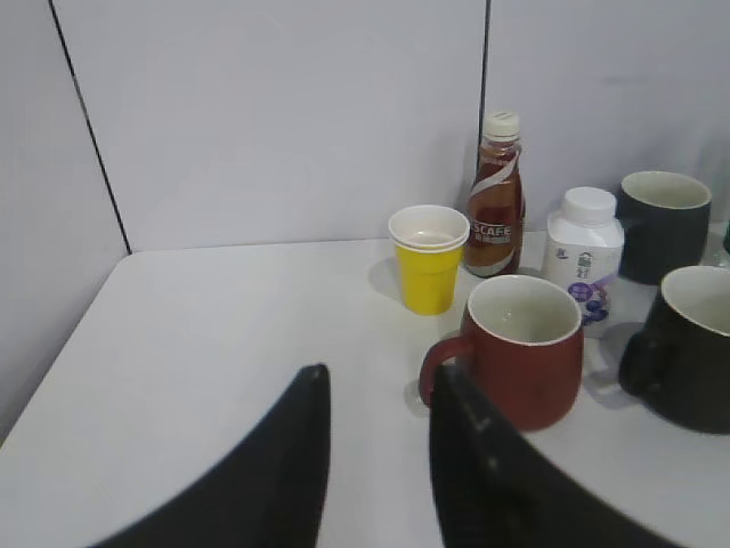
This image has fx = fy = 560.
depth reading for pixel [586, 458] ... 38.4 cm
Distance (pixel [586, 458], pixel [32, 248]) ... 47.5 cm
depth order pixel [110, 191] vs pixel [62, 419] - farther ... pixel [110, 191]
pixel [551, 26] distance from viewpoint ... 53.5 cm
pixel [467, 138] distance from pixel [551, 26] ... 12.9 cm
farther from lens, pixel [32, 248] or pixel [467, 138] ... pixel [467, 138]
